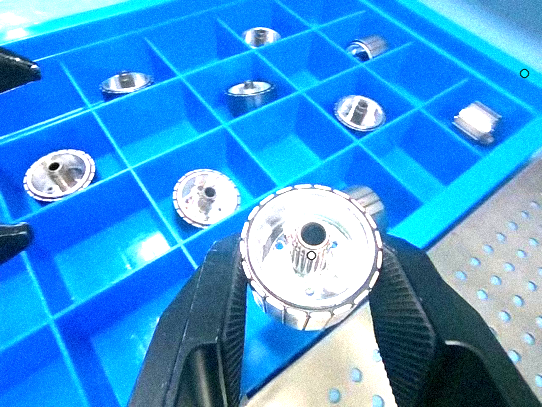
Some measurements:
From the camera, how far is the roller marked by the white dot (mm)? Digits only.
81
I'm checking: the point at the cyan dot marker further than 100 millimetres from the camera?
Yes
